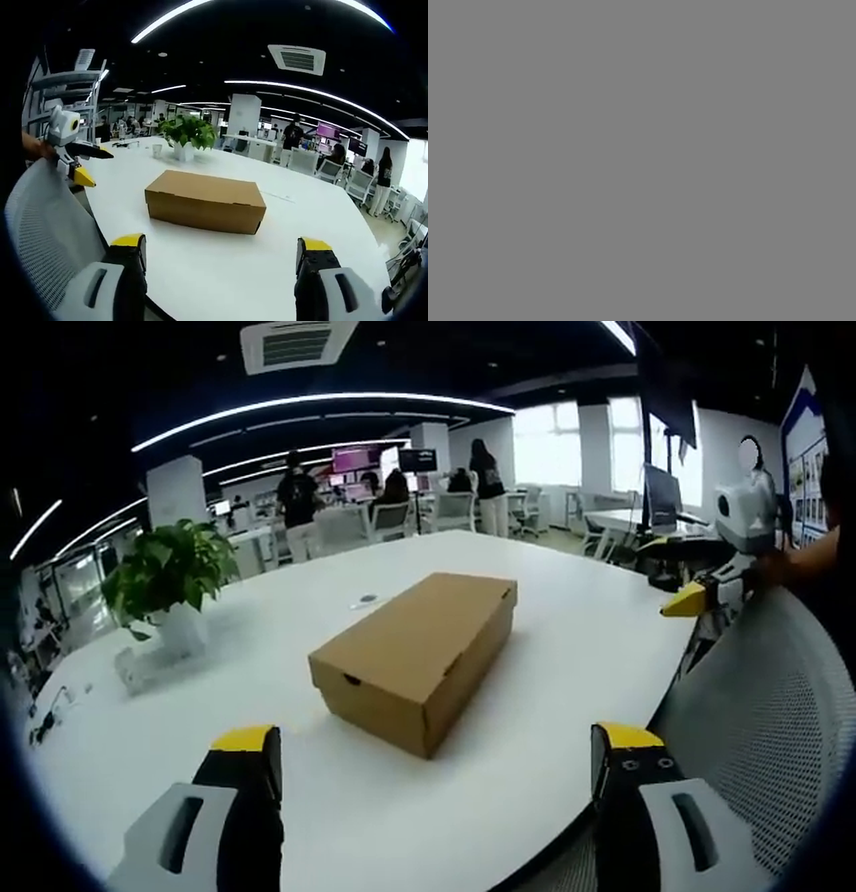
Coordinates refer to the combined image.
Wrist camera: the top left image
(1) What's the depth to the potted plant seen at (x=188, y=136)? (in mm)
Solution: 796 mm
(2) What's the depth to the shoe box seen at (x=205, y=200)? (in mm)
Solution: 311 mm
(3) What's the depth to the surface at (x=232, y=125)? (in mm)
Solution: 5706 mm
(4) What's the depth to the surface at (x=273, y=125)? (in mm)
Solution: 5570 mm
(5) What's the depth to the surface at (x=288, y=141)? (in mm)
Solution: 2614 mm
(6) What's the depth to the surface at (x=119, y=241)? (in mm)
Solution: 79 mm
